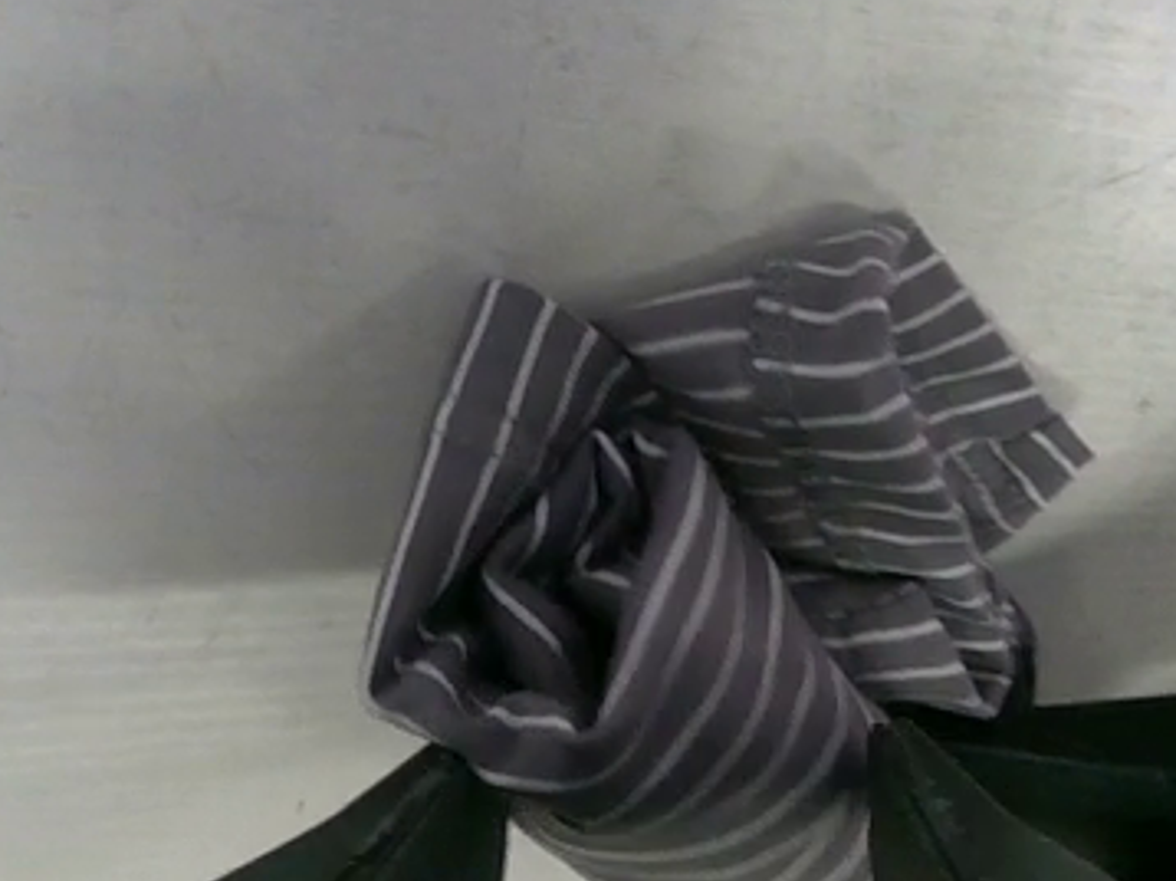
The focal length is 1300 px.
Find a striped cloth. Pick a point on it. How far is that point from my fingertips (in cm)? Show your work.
Where the fingertips would meet: at (692, 742), depth ≈ 14.9 cm
Striped cloth: at (711, 511), depth ≈ 14.5 cm
Forward = object depth − fingertip depth = 14.5 − 14.9 = -0.4 cm
Right of the fingertips ≈ 0.2 cm
Down from the fingertips ≈ -2.6 cm
Total distance = √(forward² + right² + down²) = √((-0.4)² + 0.2² + (-2.6)²) = 2.6 cm
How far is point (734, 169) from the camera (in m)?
0.144
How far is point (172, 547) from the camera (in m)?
0.150
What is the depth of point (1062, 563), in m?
0.220
